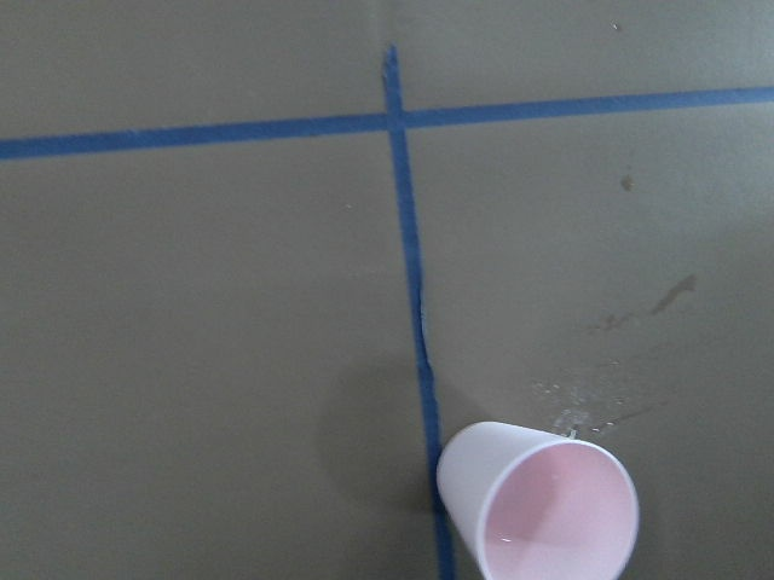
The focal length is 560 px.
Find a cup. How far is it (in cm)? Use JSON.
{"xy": [541, 504], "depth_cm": 32.0}
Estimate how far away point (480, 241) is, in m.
0.32
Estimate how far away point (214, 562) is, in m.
0.29
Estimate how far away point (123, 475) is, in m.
0.28
